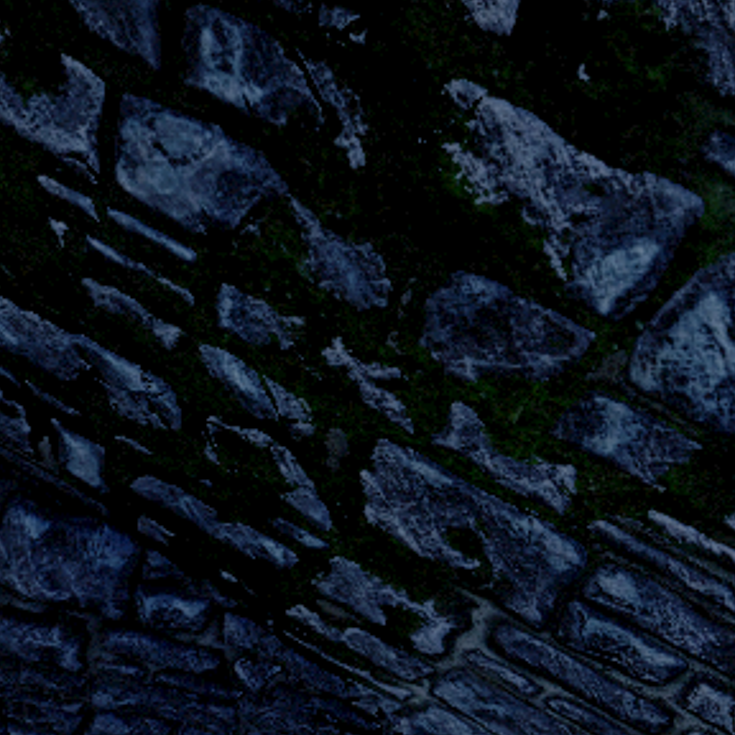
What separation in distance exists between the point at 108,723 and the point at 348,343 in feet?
13.5

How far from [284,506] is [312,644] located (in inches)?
50.8

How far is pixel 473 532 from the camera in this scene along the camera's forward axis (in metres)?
3.75

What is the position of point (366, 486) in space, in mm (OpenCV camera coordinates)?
(28, 568, 3926)

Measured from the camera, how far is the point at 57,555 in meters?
5.38

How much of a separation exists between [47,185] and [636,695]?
3577mm

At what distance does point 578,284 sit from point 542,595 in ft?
5.84

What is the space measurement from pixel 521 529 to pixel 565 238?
151 cm

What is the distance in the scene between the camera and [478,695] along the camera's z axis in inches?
183

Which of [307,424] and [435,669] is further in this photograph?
[435,669]

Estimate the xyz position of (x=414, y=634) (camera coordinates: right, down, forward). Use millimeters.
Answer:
(295, 1491, 4548)

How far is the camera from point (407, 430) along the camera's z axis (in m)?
3.54

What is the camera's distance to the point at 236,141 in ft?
10.0

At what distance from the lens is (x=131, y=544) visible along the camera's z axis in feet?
17.6

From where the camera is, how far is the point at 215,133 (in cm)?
308

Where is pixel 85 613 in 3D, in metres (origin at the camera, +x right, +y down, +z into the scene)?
(-1.69, 1.56, 5.55)

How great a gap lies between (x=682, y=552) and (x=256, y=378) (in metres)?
2.01

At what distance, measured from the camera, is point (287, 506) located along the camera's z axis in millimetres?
4356

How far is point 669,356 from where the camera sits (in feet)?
8.69
